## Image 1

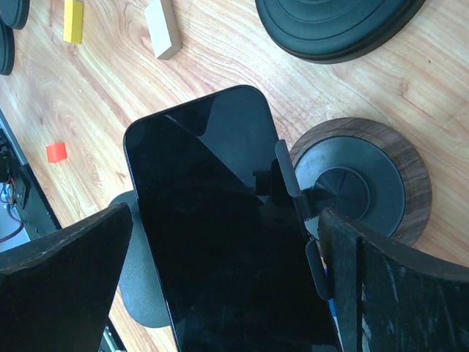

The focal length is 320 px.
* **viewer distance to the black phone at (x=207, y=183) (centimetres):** 14.1
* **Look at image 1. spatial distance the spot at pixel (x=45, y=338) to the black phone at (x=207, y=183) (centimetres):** 7.9
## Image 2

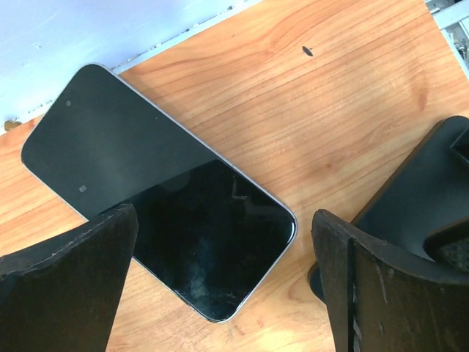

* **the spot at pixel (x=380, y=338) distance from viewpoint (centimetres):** 7.6
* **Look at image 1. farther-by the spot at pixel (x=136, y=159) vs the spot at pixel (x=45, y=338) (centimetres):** 6.0
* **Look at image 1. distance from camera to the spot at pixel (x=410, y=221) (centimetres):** 16.7
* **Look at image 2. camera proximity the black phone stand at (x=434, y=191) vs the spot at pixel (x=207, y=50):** black phone stand at (x=434, y=191)
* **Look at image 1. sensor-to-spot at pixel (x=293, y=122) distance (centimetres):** 22.0
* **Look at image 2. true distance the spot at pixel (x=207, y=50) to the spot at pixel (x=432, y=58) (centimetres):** 12.0
